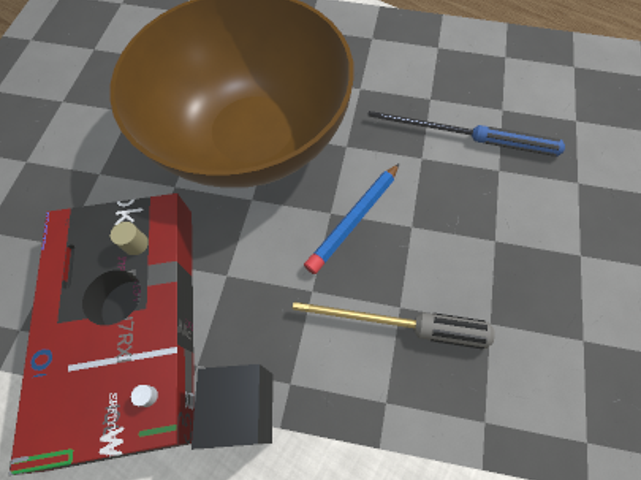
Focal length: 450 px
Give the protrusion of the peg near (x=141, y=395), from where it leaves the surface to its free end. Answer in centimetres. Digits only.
0.8
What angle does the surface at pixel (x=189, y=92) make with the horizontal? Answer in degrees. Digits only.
46
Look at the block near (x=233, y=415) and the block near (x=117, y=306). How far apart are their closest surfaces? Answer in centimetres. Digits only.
1.2
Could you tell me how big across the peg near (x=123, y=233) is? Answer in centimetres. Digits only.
1.4
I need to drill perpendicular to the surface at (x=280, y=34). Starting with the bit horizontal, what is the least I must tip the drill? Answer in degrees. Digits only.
26
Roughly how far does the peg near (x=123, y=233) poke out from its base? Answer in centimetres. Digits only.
1.7
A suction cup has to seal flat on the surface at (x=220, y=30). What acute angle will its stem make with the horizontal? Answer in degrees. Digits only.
23
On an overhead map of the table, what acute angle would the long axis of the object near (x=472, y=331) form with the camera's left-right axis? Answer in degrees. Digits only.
11
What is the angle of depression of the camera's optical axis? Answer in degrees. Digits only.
66
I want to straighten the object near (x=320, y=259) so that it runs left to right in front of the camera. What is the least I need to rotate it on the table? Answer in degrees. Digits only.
51
